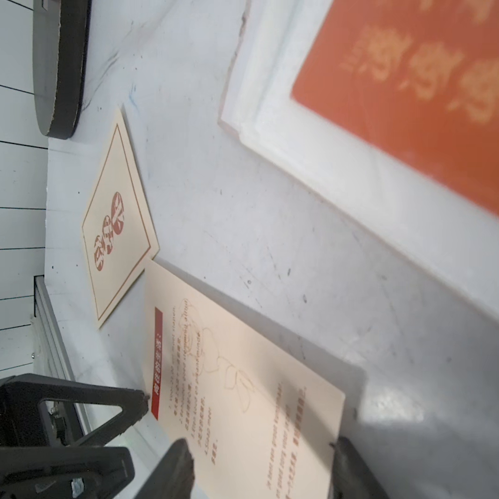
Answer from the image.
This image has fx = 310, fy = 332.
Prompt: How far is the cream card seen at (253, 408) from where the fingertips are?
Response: My estimate: 2.9 centimeters.

